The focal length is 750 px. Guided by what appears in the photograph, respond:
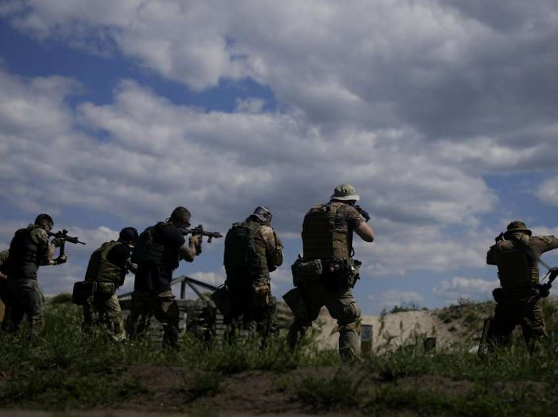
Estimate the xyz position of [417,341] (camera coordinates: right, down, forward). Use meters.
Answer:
(1.25, 1.20, 6.77)

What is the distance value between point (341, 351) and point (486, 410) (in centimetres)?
226

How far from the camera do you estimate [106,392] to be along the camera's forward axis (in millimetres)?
6184

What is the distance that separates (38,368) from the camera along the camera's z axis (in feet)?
22.6

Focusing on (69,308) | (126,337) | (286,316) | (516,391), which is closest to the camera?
(516,391)

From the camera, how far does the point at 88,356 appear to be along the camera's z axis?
22.4 ft

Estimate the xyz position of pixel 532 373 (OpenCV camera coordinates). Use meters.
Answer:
(2.12, 1.38, 6.27)

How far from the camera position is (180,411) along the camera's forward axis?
579 cm

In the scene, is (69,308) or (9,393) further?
(69,308)

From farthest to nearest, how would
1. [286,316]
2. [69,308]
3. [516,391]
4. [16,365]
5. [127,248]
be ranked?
[286,316] → [69,308] → [127,248] → [16,365] → [516,391]

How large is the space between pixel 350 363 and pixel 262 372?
789mm

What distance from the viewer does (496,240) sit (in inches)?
377

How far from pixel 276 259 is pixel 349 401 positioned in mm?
3743

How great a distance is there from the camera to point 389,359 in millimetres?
6355

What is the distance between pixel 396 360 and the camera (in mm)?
6363

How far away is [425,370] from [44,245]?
599 cm

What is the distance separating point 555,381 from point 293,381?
2118 millimetres

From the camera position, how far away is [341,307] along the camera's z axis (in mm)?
7730

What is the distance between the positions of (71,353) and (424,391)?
3247 mm

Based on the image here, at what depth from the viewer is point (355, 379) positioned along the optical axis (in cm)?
608

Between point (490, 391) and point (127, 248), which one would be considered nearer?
point (490, 391)

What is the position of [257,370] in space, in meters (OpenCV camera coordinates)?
(-0.18, 1.41, 6.48)
